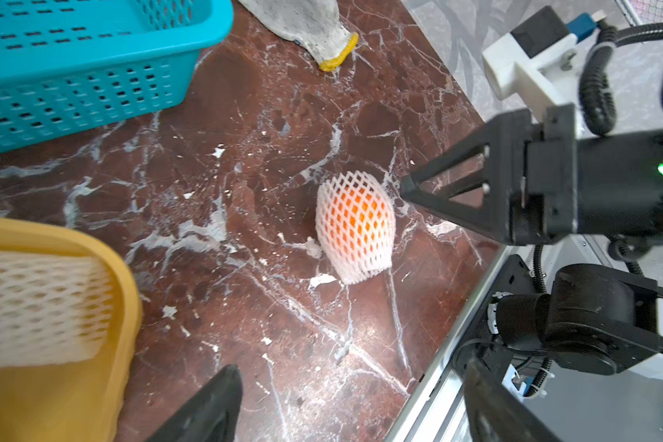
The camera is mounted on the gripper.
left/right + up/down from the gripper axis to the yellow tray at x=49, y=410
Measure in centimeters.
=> Left 19.6 cm; down 8.8 cm.
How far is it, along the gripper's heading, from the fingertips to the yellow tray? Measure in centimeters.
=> 4.0 cm.
